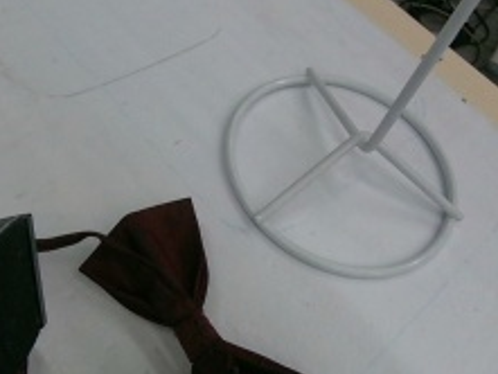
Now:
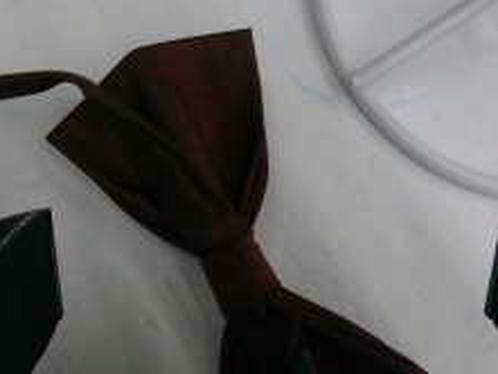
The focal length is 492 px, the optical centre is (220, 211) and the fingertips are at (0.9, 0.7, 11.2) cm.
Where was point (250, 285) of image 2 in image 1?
[203, 339]
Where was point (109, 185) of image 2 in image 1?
[118, 293]
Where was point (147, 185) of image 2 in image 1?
[139, 290]
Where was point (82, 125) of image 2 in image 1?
[99, 259]
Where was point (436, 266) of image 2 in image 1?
[323, 325]
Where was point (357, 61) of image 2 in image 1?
[258, 206]
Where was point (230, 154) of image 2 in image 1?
[185, 267]
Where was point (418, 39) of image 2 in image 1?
[293, 189]
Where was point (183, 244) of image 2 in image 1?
[163, 321]
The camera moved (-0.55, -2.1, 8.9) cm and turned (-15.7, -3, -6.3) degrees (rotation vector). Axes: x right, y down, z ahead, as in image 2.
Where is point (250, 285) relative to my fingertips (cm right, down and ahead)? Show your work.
Same point in image 1: (203, 339)
Lens distortion: small
Corrected for the turn = (203, 339) rotated by (15.7, 3, 6.3) degrees = (223, 200)
Parallax in y = 200 − 285 = -85 px
Pixels from centre = 200 − 211 = -11 px
Depth = (focal length × move down − pixels from centre × move ahead) / parallax = (492 × (-2.1) − (-11) × 8.9) / (-85) = (-1033.2 − (-97.9)) / (-85) = -935.3 / (-85) = 11.0 cm
Right of the camera = (x − centre x) × depth / focal length = (250 − 220) × 11.0 / 492 = 0.7 cm
Down from the camera = (y − centre y) × depth / focal length = (285 − 211) × 11.0 / 492 = 1.7 cm
Offset = (right, down, depth) − fingertips = (0.7, 1.7, 11.0) − (0.9, 0.7, 11.2) = (-0.2, 1.0, -0.2) cm
Between the fingers? yes
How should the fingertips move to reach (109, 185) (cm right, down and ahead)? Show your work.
Same point in image 1: (118, 293)
Lens distortion: small
Corrected for the turn = (118, 293) rotated by (15.7, 3, 6.3) degrees = (144, 147)
Parallax in y = 147 − 185 = -38 px
Pixels from centre = 147 − 211 = -64 px
Depth = (focal length × move down − pixels from centre × move ahead) / parallax = (492 × (-2.1) − (-64) × 8.9) / (-38) = (-1033.2 − (-569.6)) / (-38) = -463.6 / (-38) = 12.2 cm
Right of the camera = (x − centre x) × depth / focal length = (109 − 220) × 12.2 / 492 = -2.8 cm
Down from the camera = (y − centre y) × depth / focal length = (185 − 211) × 12.2 / 492 = -0.6 cm
Offset = (right, down, depth) − fingertips = (-2.8, -0.6, 12.2) − (0.9, 0.7, 11.2) = (-3.7, -1.3, 1.0) cm
Between the fingers? maybe
